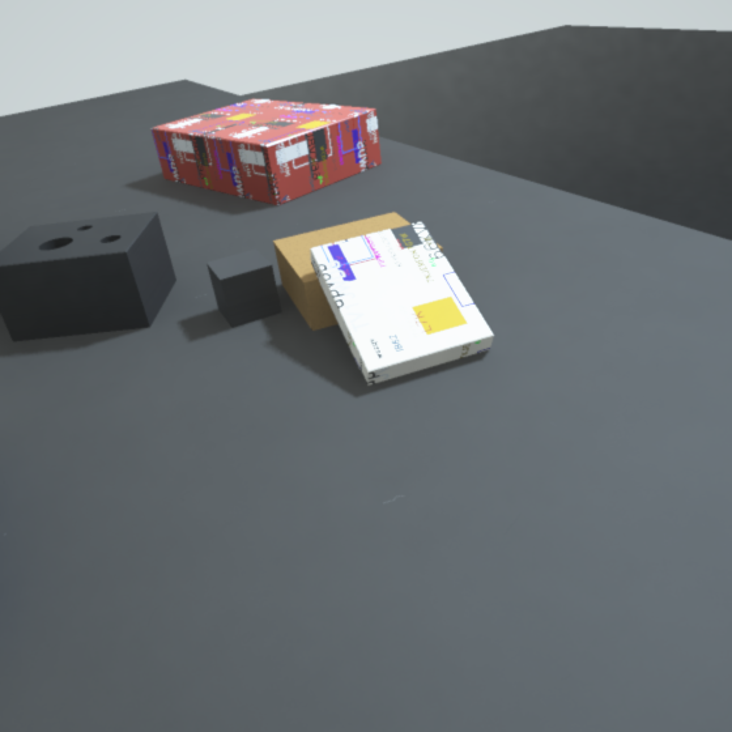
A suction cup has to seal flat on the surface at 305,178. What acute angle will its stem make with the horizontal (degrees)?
0
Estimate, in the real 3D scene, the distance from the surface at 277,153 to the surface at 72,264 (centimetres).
20.3
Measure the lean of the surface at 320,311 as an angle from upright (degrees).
0
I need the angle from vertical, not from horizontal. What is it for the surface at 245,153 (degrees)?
0
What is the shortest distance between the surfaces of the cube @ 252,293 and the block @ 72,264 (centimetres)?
3.4
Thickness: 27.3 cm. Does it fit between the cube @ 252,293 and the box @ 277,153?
No
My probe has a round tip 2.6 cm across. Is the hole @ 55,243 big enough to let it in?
No
